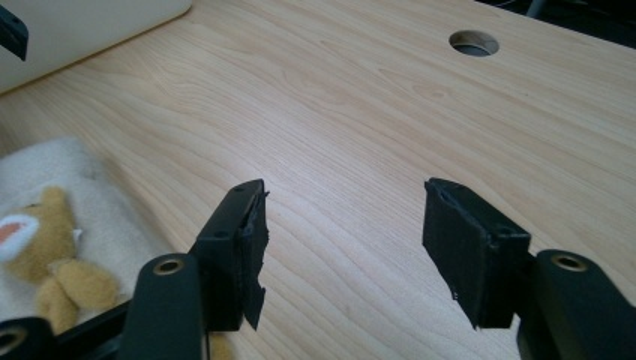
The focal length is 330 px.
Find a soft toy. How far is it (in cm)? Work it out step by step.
Pixel: (78, 287)
Opposite edges: (22, 209), (80, 307)
Size in pixels = √((80 - 22)² + (307 - 209)²) = 114 px
Actual size ≈ 5.6 cm
Depth = focal length × actual size / size in pixels = 330 × 5.6 / 114 = 16.2 cm
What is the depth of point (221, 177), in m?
0.241
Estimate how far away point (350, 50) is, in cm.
33.5
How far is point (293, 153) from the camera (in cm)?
25.3
